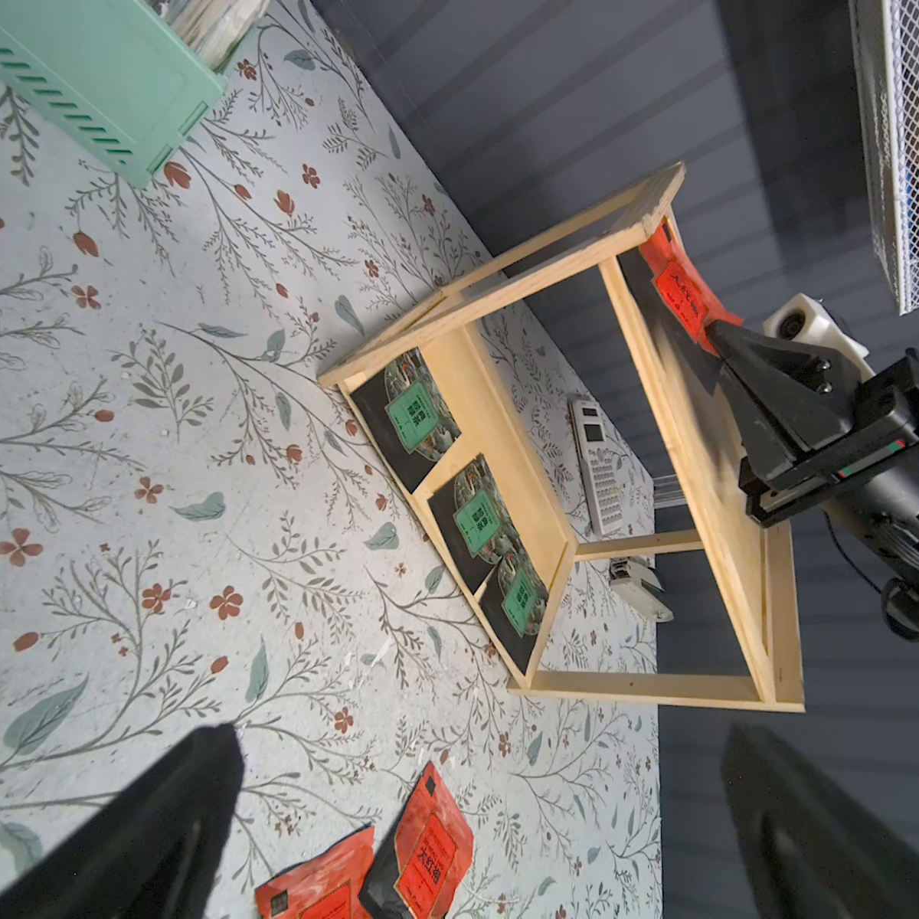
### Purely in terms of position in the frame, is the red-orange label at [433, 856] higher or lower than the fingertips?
Lower

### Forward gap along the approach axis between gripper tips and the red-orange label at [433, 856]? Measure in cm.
13.7 cm

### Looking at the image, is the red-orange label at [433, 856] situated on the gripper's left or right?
Left

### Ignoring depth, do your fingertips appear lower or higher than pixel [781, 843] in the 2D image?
Higher

